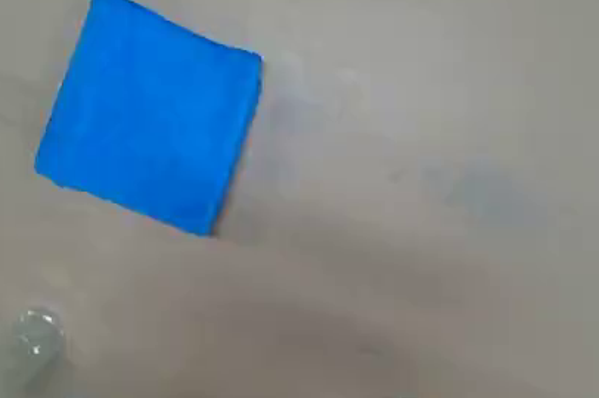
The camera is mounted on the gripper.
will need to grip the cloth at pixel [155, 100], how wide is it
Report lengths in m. Roughly 0.18 meters.
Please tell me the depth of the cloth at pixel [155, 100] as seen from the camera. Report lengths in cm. That's 54 centimeters.
